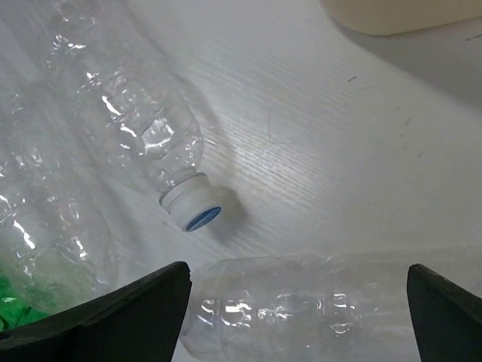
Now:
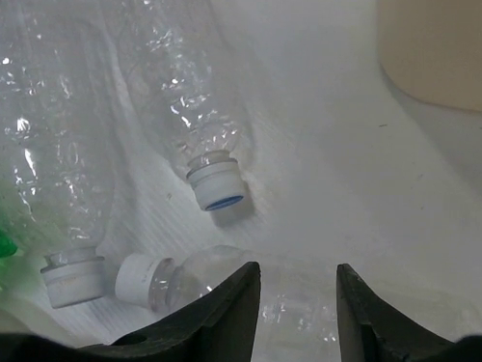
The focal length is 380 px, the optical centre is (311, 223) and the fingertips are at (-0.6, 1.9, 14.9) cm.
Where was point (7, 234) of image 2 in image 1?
[28, 304]
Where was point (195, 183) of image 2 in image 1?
[168, 208]
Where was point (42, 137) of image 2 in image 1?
[28, 210]
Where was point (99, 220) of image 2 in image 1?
[109, 266]
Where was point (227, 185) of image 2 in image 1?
[197, 202]
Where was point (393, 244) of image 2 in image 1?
[396, 206]
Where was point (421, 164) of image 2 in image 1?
[408, 106]
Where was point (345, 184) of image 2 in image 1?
[329, 157]
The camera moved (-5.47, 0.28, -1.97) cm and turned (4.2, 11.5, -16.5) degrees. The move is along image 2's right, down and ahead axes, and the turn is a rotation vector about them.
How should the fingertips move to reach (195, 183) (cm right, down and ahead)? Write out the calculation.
Same point in image 1: (168, 208)
Lens distortion: small
With the camera's turn undone = (168, 208) rotated by (-4.2, -11.5, 16.5) degrees = (82, 180)
Parallax in x = 82 - 195 = -113 px
Pixels from centre = 82 - 311 = -229 px
Depth = (focal length * move right - pixels from centre * move ahead) / parallax = (380 * (-5.47) - (-229) * (-1.97)) / (-113) = (-2078.6 - 451.13) / (-113) = -2529.73 / (-113) = 22.4 cm
Right of the camera = (x - centre x) * depth / focal length = (195 - 311) * 22.4 / 380 = -6.8 cm
Down from the camera = (y - centre y) * depth / focal length = (183 - 223) * 22.4 / 380 = -2.4 cm
Offset = (right, down, depth) - fingertips = (-6.8, -2.4, 22.4) - (-0.6, 1.9, 14.9) = (-6.2, -4.3, 7.5) cm
Would the fingertips close on that exact spot? no
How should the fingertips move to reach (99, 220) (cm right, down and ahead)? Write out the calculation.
Same point in image 1: (109, 266)
Lens distortion: small
With the camera's turn undone = (109, 266) rotated by (-4.2, -11.5, 16.5) degrees = (-12, 222)
Parallax in x = -12 - 99 = -111 px
Pixels from centre = -12 - 311 = -323 px
Depth = (focal length * move right - pixels from centre * move ahead) / parallax = (380 * (-5.47) - (-323) * (-1.97)) / (-111) = (-2078.6 - 636.31) / (-111) = -2714.91 / (-111) = 24.5 cm
Right of the camera = (x - centre x) * depth / focal length = (99 - 311) * 24.5 / 380 = -13.7 cm
Down from the camera = (y - centre y) * depth / focal length = (220 - 223) * 24.5 / 380 = -0.2 cm
Offset = (right, down, depth) - fingertips = (-13.7, -0.2, 24.5) - (-0.6, 1.9, 14.9) = (-13.1, -2.1, 9.6) cm
Would the fingertips close on that exact spot? no
